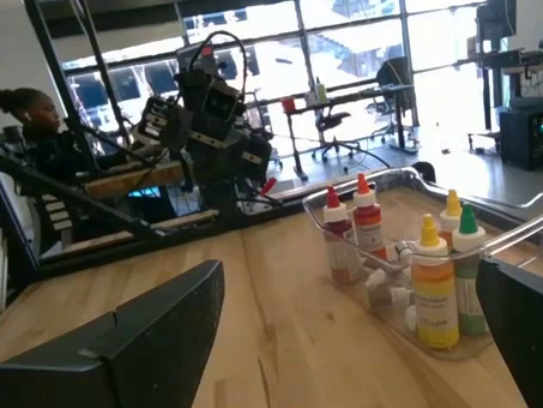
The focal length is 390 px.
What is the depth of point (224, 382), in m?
0.357
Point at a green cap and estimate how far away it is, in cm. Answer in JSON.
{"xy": [470, 227], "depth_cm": 33.4}
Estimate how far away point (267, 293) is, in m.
0.499
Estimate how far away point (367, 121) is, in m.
4.906
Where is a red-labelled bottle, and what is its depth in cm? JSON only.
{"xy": [342, 252], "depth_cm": 47.7}
